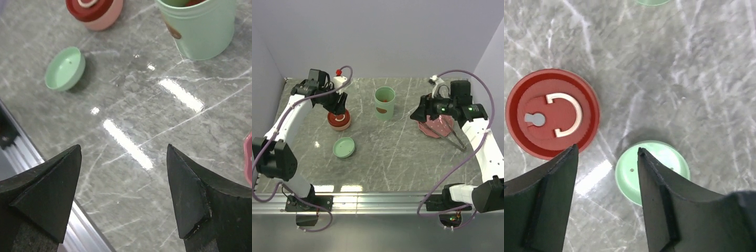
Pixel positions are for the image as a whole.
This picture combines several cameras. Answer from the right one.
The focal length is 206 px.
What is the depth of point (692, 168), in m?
0.36
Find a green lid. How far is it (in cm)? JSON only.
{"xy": [629, 179], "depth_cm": 34.5}
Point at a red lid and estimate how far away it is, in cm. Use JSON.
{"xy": [552, 113], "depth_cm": 25.5}
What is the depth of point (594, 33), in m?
0.30
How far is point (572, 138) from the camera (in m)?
0.27
